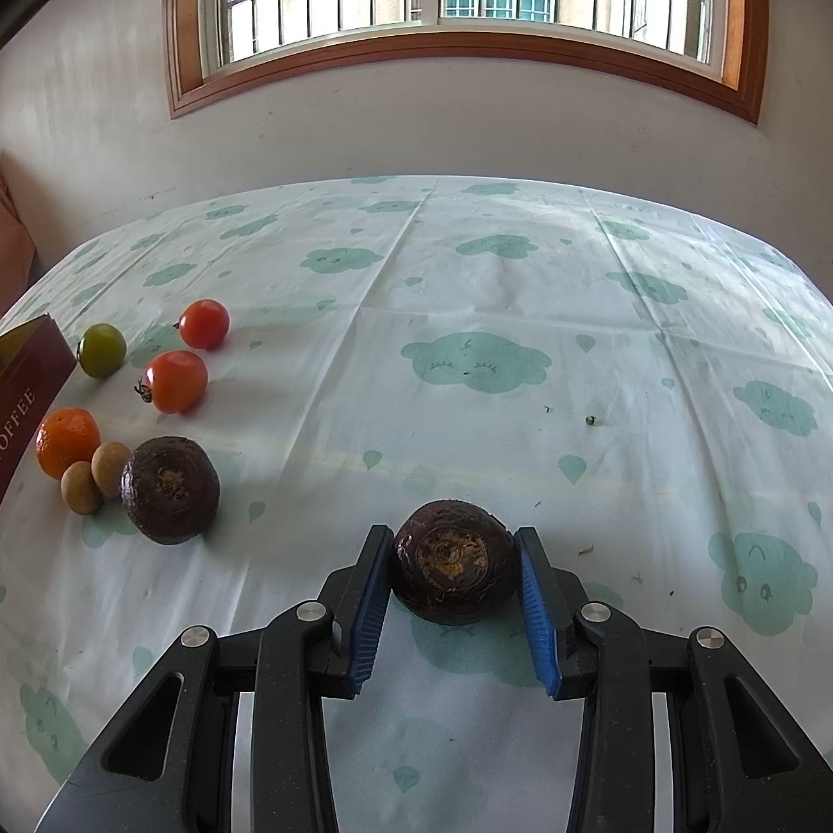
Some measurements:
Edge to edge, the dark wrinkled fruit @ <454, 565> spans 1.4 inches.
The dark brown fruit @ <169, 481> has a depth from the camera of 4.5 inches.
